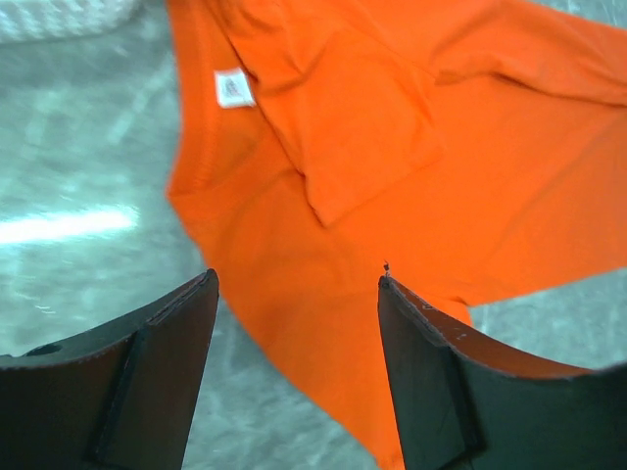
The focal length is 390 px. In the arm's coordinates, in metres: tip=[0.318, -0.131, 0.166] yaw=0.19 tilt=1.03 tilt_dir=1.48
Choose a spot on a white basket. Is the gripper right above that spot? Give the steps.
White basket: at (26, 20)
Going straight down, the gripper lands at: (222, 277)
Offset right in the picture ~ -0.131 m
Offset up in the picture ~ 0.165 m
Picture right, in the arm's axes = (cos(yaw), sin(yaw)) = (cos(0.19), sin(0.19)) = (0.982, 0.189)
Picture up, in the arm's axes = (-sin(yaw), cos(yaw)) = (-0.189, 0.982)
Move = offset right * picture right + offset up * picture up = -0.131 * (0.982, 0.189) + 0.165 * (-0.189, 0.982) = (-0.160, 0.137) m
Target = tip + move = (0.318, -0.131) + (-0.160, 0.137) = (0.158, 0.006) m
Length of the move = sqrt((-0.160)**2 + 0.137**2) = 0.211 m
Lined up (within 0.02 m)? 0.211 >= 0.02, so no
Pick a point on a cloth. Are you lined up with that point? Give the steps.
Cloth: at (441, 139)
Going straight down, the gripper lands at: (222, 277)
Offset right in the picture ~ 0.208 m
Offset up in the picture ~ 0.136 m
Picture right, in the arm's axes = (cos(yaw), sin(yaw)) = (cos(0.19), sin(0.19)) = (0.982, 0.189)
Picture up, in the arm's axes = (-sin(yaw), cos(yaw)) = (-0.189, 0.982)
Move = offset right * picture right + offset up * picture up = 0.208 * (0.982, 0.189) + 0.136 * (-0.189, 0.982) = (0.179, 0.173) m
Target = tip + move = (0.318, -0.131) + (0.179, 0.173) = (0.497, 0.042) m
Length of the move = sqrt(0.179**2 + 0.173**2) = 0.249 m
Lined up (within 0.02 m)? 0.249 >= 0.02, so no
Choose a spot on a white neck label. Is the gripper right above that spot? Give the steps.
White neck label: at (233, 92)
Going straight down, the gripper lands at: (222, 277)
Offset right in the picture ~ 0.002 m
Offset up in the picture ~ 0.142 m
Picture right, in the arm's axes = (cos(yaw), sin(yaw)) = (cos(0.19), sin(0.19)) = (0.982, 0.189)
Picture up, in the arm's axes = (-sin(yaw), cos(yaw)) = (-0.189, 0.982)
Move = offset right * picture right + offset up * picture up = 0.002 * (0.982, 0.189) + 0.142 * (-0.189, 0.982) = (-0.025, 0.140) m
Target = tip + move = (0.318, -0.131) + (-0.025, 0.140) = (0.293, 0.009) m
Length of the move = sqrt((-0.025)**2 + 0.140**2) = 0.142 m
Lined up (within 0.02 m)? 0.142 >= 0.02, so no
